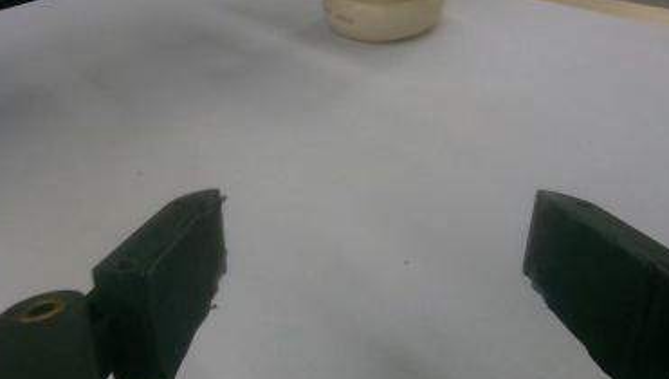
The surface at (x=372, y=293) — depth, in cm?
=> around 16.4 centimeters
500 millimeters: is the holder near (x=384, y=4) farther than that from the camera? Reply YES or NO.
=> NO
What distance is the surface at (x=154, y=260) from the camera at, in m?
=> around 0.064 meters
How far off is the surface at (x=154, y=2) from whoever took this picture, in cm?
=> around 42.5 centimeters
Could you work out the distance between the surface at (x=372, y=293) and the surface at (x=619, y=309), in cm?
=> around 10.2 centimeters
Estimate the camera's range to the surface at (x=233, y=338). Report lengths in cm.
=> around 15.5 centimeters
